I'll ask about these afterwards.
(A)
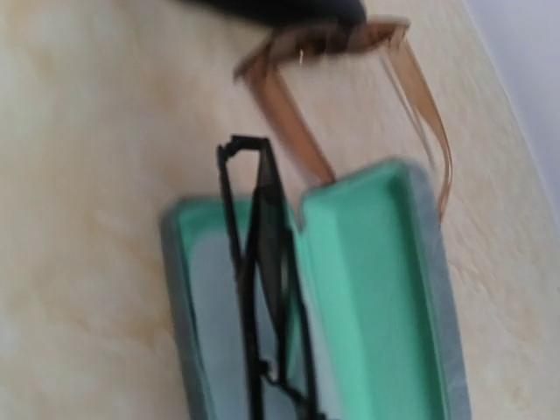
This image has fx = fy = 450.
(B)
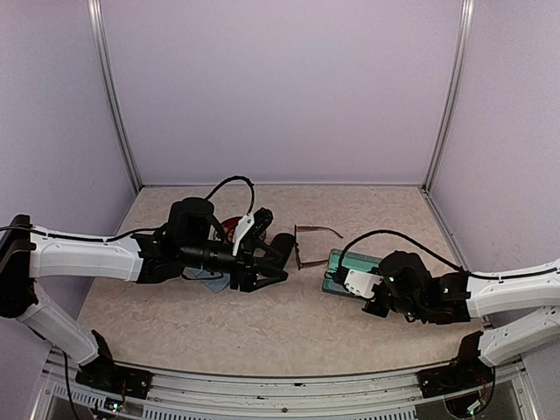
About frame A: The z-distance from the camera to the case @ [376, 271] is 199 mm.
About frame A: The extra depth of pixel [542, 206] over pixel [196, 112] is 263 mm.
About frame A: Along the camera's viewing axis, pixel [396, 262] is 189 mm out.
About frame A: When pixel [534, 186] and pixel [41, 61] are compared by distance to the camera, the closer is pixel [41, 61].
